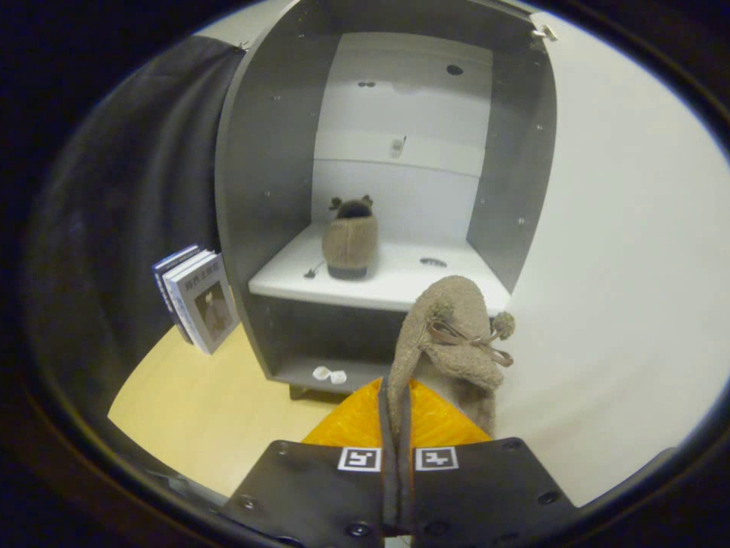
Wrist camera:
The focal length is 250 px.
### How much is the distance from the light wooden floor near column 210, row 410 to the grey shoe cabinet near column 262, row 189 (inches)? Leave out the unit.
19.9

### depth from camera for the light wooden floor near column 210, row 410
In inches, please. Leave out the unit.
14.9

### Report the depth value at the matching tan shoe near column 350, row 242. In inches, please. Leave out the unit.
11.3

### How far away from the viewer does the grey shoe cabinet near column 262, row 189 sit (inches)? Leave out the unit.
11.4

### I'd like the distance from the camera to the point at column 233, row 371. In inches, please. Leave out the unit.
19.5

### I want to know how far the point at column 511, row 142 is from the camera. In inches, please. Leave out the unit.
11.6

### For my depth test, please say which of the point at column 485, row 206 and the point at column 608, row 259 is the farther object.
point at column 485, row 206

